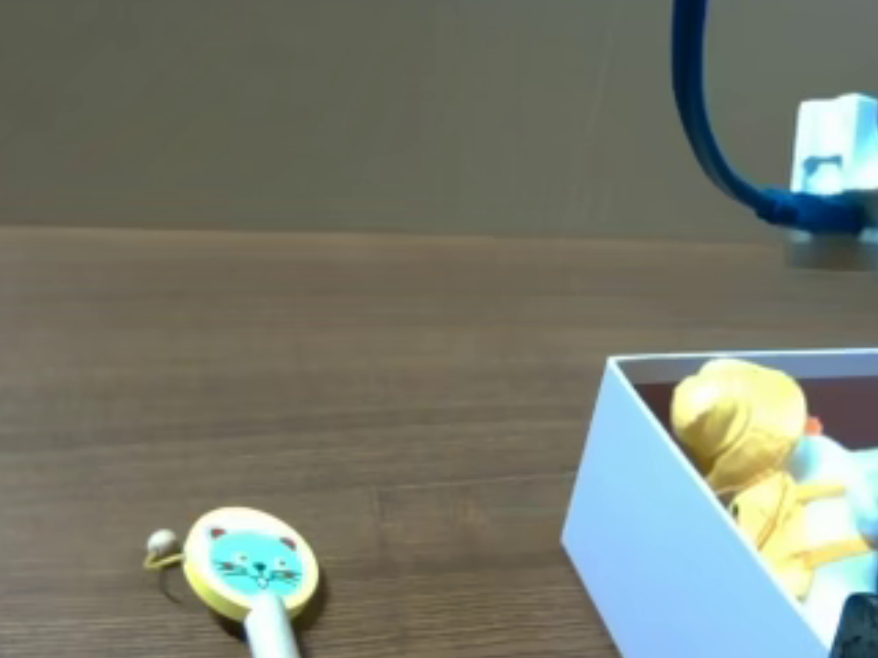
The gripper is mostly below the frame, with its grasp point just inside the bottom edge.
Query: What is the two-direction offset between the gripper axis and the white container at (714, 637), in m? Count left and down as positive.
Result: -0.090, 0.126
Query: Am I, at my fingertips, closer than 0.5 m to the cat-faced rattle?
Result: Yes
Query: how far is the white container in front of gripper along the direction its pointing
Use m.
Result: 0.123
